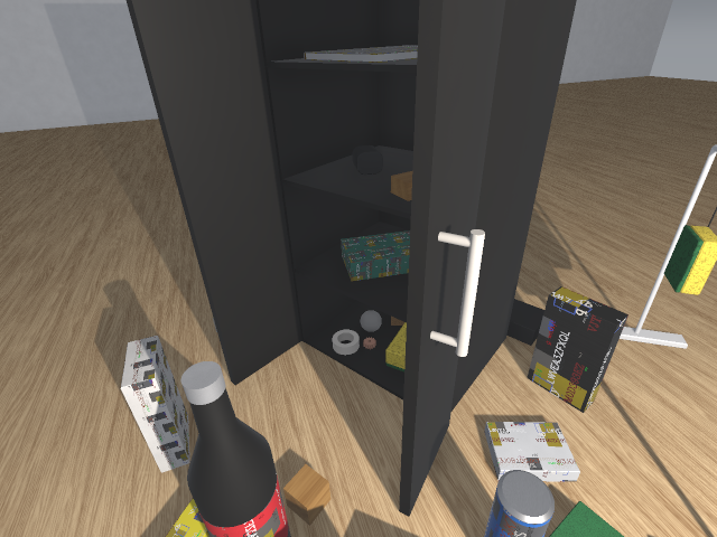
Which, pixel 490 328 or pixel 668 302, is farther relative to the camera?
pixel 668 302

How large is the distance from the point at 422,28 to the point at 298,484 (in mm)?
505

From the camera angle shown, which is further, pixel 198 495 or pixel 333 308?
pixel 333 308

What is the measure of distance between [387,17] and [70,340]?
870mm

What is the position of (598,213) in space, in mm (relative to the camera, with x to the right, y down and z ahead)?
(776, -179, 1282)

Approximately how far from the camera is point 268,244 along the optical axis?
0.645m

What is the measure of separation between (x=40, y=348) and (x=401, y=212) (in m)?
0.790

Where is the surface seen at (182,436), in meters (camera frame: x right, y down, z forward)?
(-0.249, 0.238, 0.560)

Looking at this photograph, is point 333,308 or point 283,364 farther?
point 333,308

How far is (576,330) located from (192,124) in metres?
0.599

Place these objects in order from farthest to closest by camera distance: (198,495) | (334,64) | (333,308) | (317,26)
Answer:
(333,308) → (317,26) → (334,64) → (198,495)

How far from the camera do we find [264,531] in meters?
0.382

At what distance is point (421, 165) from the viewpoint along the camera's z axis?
0.273 meters

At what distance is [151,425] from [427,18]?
1.795 feet

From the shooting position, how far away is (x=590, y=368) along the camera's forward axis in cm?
58.7

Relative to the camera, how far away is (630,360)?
71.9 centimetres

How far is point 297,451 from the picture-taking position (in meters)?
0.584

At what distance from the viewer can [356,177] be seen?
61.6 centimetres

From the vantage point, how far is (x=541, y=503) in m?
0.380

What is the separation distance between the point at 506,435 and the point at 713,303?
2.110 ft

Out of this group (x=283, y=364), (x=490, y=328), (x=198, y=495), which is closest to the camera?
(x=198, y=495)

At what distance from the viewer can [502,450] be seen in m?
0.550

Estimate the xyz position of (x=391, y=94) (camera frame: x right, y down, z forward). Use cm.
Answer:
(6.0, -31.5, 71.8)
